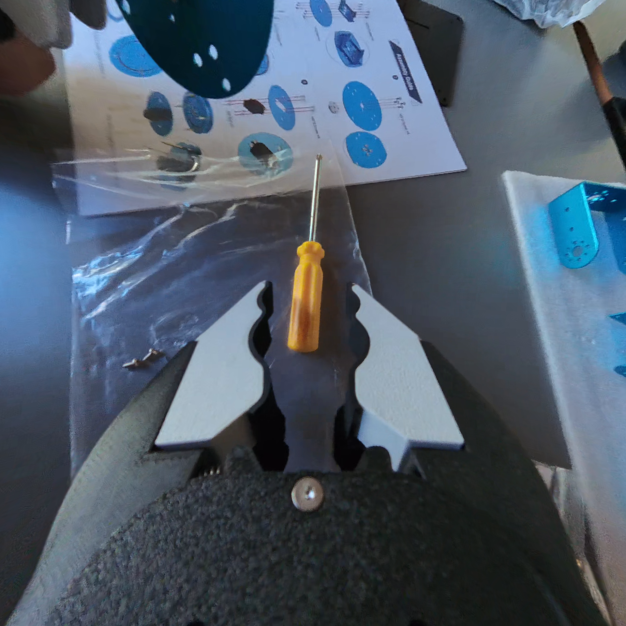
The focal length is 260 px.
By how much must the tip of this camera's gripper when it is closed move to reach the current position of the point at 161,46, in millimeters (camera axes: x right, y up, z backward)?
(-69, 107, 32)

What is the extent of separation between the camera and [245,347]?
90 millimetres

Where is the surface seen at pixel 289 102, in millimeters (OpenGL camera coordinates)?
(-19, 167, -209)

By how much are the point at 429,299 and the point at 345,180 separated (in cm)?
10.8

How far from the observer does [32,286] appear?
0.146 m

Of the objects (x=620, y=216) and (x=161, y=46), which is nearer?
(x=161, y=46)

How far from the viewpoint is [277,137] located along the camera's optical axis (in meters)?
0.199

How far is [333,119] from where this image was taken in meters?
0.212

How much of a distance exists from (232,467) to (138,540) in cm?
1.8

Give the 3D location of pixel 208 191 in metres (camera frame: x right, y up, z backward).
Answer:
(-0.071, 0.082, -0.178)

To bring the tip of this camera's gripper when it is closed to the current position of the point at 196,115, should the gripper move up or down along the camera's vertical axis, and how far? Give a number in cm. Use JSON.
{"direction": "up", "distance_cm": 12.9}

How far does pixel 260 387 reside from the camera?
0.076m

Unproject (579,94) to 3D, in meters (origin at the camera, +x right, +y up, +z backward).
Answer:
(0.280, 0.230, -0.276)

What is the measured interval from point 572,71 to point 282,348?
1.412ft

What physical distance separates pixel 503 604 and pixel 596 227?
30.4 cm

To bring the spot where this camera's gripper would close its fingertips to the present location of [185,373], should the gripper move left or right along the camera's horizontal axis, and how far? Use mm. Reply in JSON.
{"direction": "left", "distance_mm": 38}

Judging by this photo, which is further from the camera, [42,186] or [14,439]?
[42,186]

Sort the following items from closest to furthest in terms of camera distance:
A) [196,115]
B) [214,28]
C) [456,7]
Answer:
[214,28]
[196,115]
[456,7]

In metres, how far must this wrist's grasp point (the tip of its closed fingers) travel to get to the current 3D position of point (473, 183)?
0.177

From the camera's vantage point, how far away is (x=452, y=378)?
7.9cm

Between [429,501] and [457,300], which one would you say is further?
[457,300]

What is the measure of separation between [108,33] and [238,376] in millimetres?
286

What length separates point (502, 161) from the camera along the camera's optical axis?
0.761ft

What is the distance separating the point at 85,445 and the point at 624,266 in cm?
38.5

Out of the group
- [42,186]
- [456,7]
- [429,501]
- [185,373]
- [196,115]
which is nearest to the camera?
[429,501]

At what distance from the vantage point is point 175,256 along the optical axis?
16.3cm

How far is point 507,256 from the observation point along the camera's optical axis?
8.11 inches
